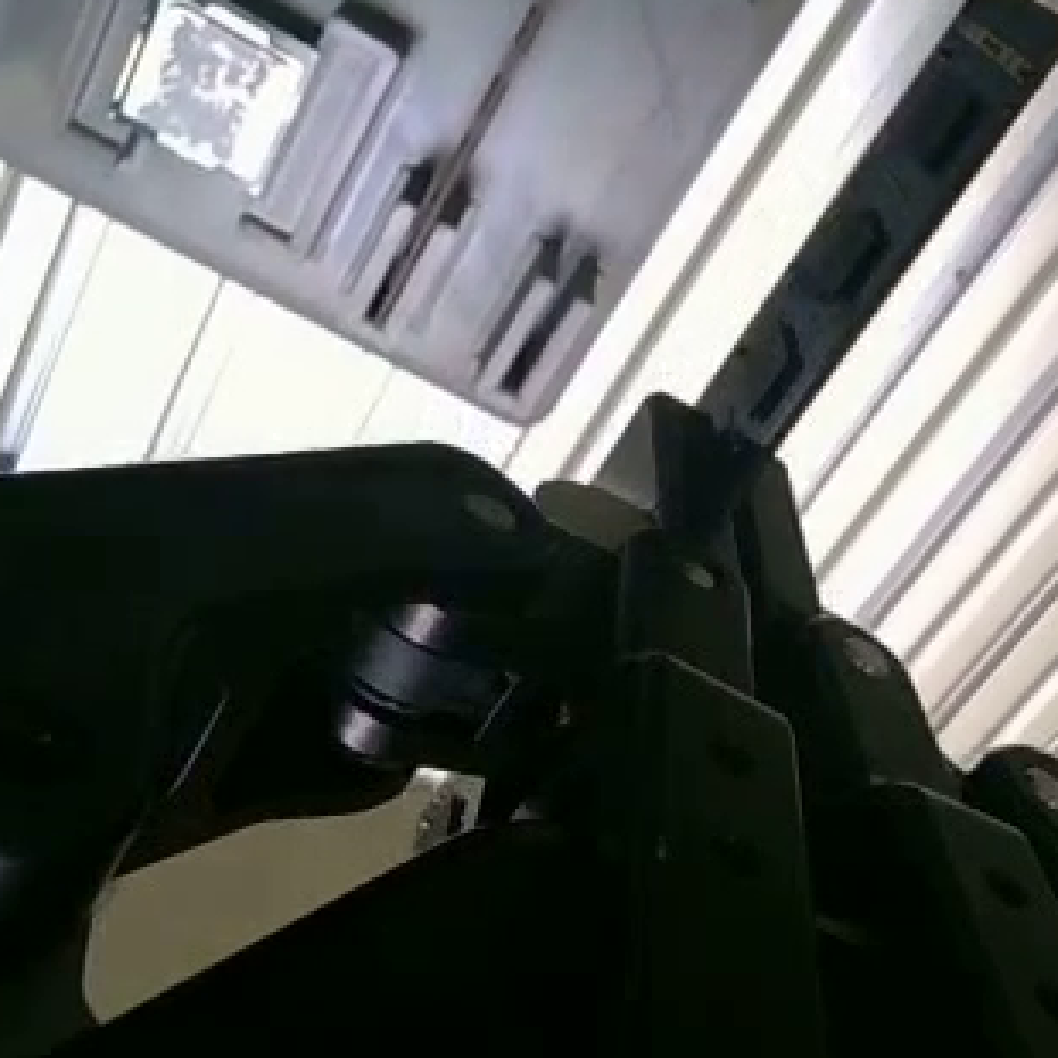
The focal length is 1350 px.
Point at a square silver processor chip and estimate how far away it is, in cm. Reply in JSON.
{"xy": [216, 76], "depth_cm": 29.8}
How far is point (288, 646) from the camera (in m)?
0.094
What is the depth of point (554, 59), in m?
0.308
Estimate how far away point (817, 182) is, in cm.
33.0
